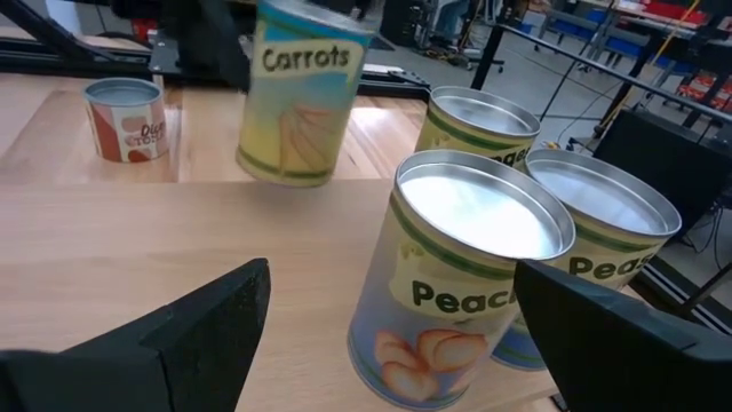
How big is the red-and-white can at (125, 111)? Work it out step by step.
True size ≈ 8.0 cm
Endpoints: (122, 78), (130, 161)
Apparent size = √((130 - 122)² + (161 - 78)²) = 83 px
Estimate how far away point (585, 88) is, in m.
4.031
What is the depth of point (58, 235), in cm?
20.9
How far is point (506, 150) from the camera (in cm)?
20.1
